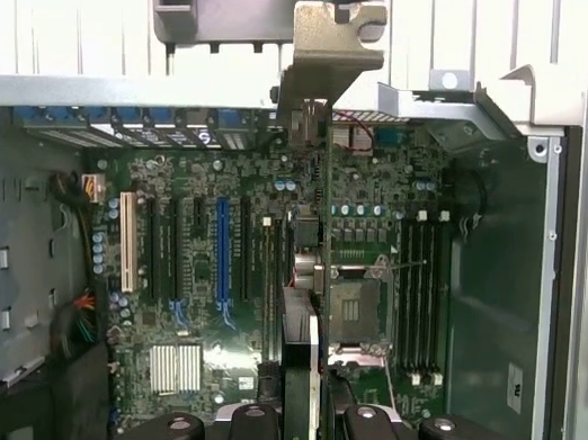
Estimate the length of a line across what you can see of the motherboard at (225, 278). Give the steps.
True size ≈ 30.5 cm
Edges: (99, 282), (440, 272)
Apparent size = √((440 − 99)² + (282 − 272)²) = 341 px
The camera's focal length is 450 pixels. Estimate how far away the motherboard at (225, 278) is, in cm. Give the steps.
Distance = focal length × true size / apparent size = 450 × 30.5 / 341 = 40.2 cm
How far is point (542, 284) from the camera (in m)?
0.256
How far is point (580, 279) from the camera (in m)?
0.435
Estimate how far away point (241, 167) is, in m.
0.392
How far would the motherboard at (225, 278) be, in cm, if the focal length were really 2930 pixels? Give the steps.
Distance = focal length × true size / apparent size = 2930 × 30.5 / 341 = 262.1 cm
